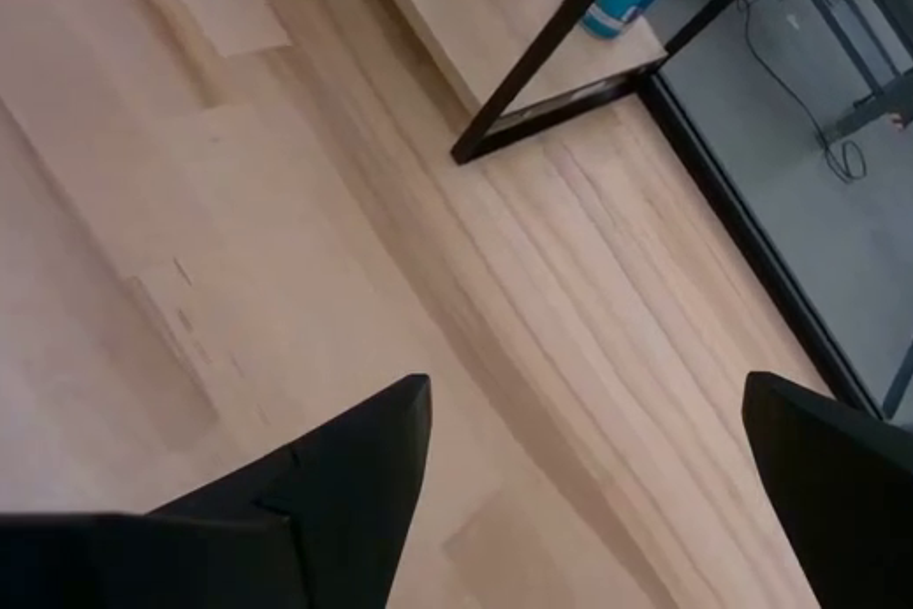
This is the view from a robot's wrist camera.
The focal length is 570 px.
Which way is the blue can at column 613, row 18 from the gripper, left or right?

Right for the blue can at column 613, row 18.

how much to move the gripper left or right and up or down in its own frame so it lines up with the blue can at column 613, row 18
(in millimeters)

You'd move 38 millimeters to the right and 96 millimeters up.

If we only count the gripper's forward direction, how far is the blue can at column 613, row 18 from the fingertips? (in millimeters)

About 328 millimeters.

